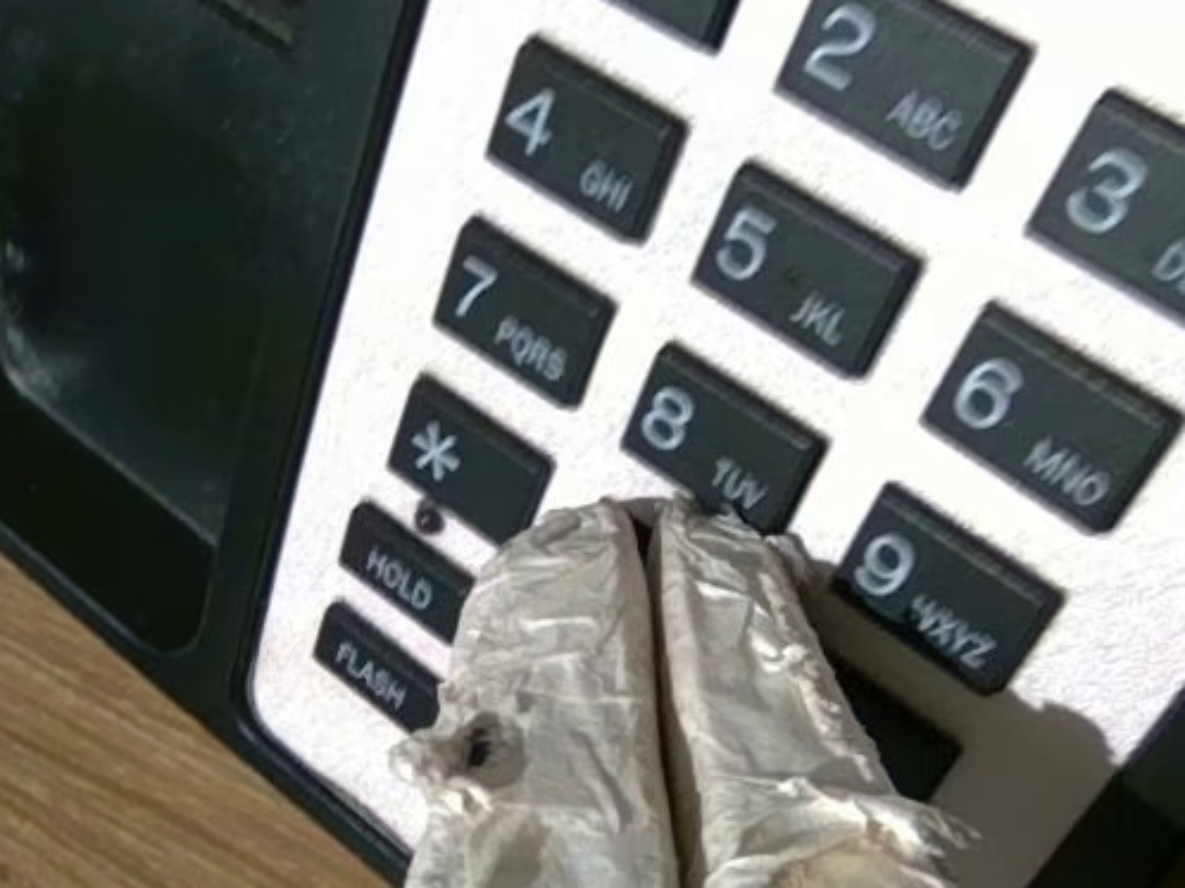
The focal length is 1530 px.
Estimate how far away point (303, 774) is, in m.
0.157
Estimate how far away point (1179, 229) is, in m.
0.092
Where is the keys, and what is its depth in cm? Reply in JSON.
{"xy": [786, 260], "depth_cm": 10.8}
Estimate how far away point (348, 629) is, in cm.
14.4
